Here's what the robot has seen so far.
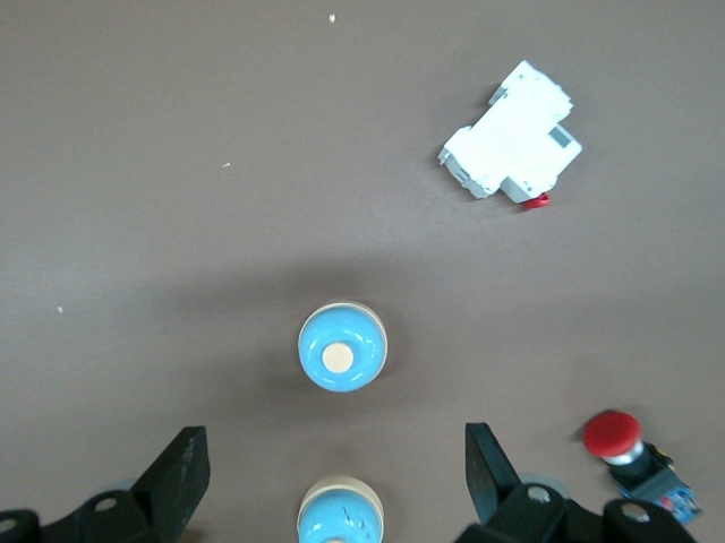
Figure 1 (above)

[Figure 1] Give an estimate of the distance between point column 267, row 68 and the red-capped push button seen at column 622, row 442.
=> 35.4 centimetres
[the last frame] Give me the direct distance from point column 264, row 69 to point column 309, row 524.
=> 32.2 centimetres
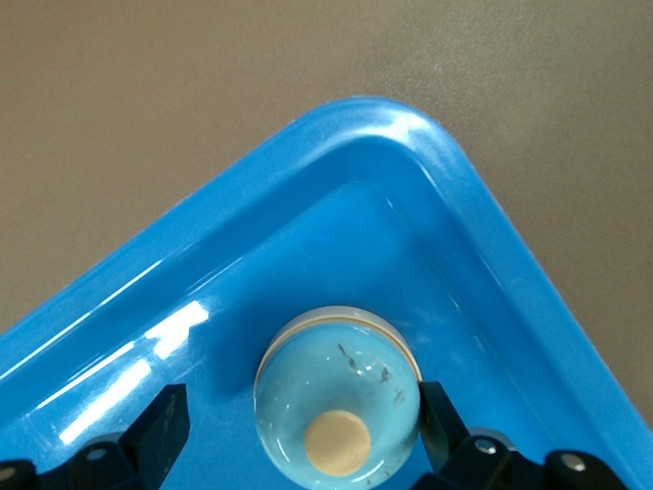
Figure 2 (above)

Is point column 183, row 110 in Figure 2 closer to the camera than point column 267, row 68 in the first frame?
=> Yep
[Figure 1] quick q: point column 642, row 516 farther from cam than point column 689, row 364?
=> Nope
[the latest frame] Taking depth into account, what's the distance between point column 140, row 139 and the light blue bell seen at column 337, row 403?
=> 12.7 centimetres
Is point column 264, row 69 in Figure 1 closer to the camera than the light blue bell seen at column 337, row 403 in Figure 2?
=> Nope
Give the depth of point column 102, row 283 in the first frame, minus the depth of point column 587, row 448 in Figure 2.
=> 18.3 centimetres
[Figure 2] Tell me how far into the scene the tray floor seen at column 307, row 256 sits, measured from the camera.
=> 15.7 centimetres
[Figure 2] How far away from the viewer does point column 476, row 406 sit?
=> 15.8 centimetres
